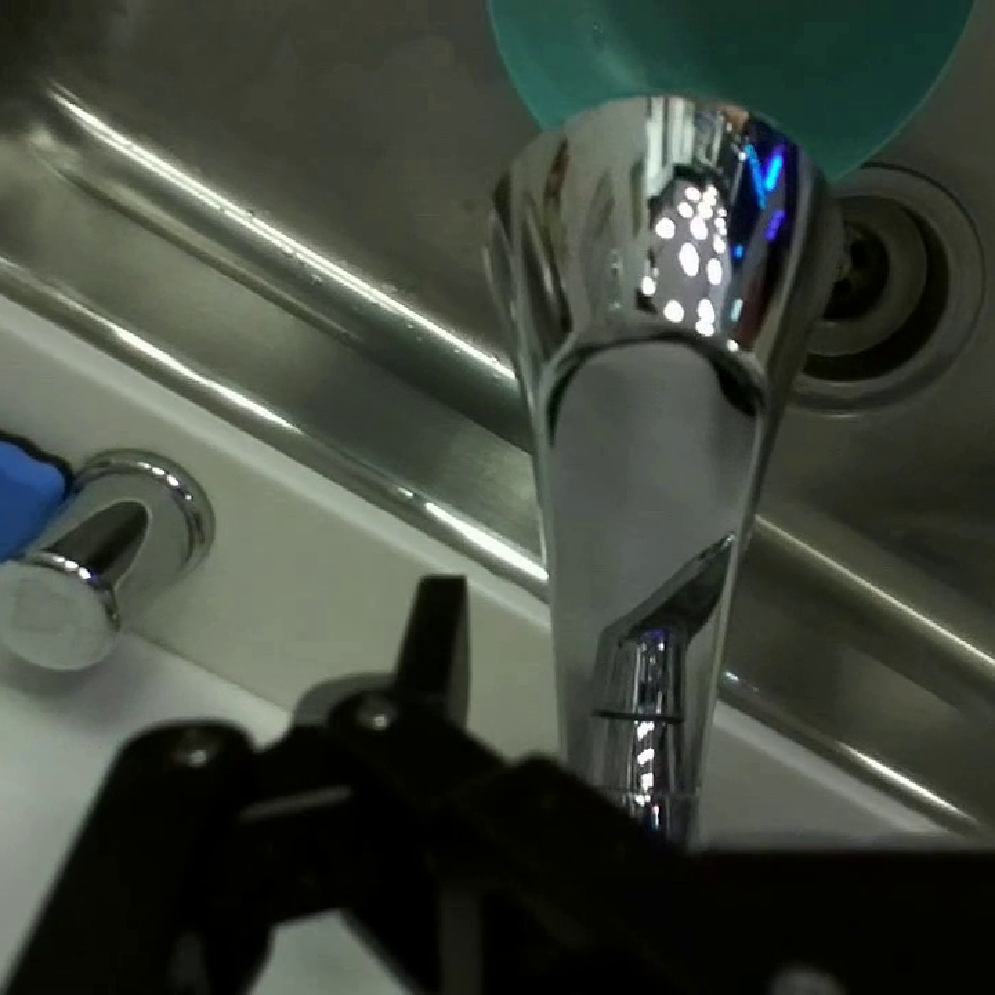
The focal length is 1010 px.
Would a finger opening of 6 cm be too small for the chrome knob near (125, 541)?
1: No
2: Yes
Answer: 1
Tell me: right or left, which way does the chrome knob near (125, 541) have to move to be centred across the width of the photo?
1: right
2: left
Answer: 1
